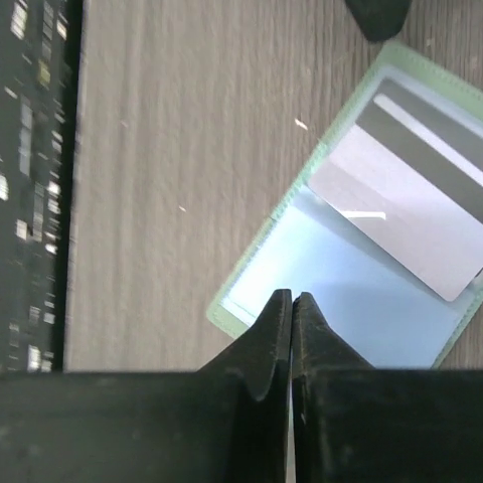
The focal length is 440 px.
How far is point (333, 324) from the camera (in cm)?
20.2
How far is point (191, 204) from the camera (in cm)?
21.7
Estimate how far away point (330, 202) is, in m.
0.200
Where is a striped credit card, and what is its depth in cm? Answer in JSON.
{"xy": [427, 183], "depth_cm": 19.7}
